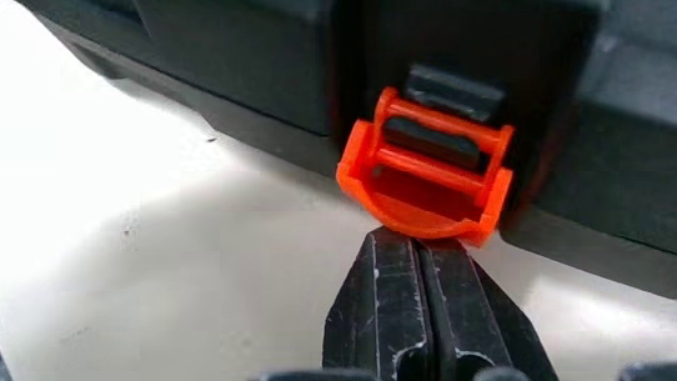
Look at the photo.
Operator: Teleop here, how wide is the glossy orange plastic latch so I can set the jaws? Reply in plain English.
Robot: 1.0 inches, roughly.
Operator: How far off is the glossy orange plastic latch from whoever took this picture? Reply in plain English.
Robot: The glossy orange plastic latch sits about 3.4 inches away.
